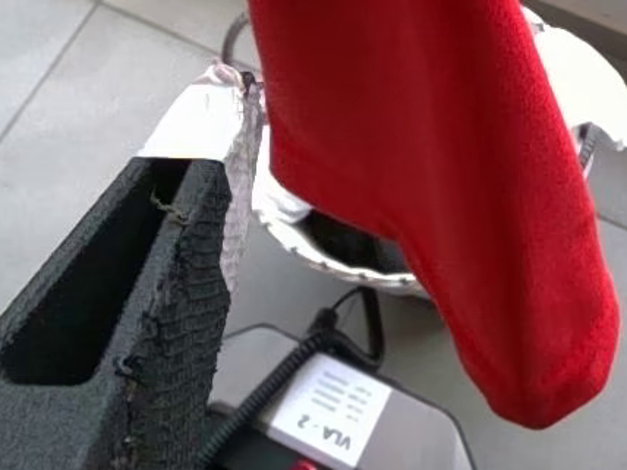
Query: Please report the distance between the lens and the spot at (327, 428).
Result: 101.3 cm.
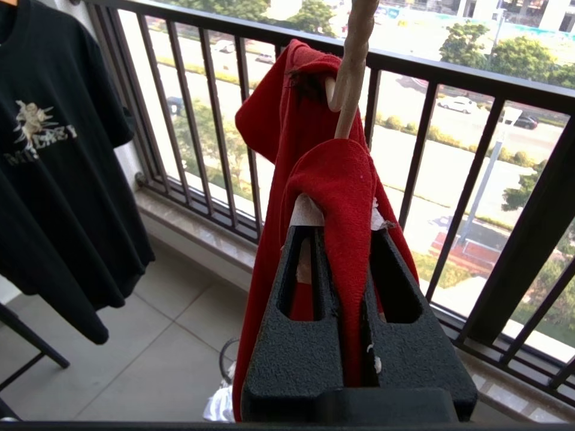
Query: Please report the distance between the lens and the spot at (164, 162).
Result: 168.2 cm.
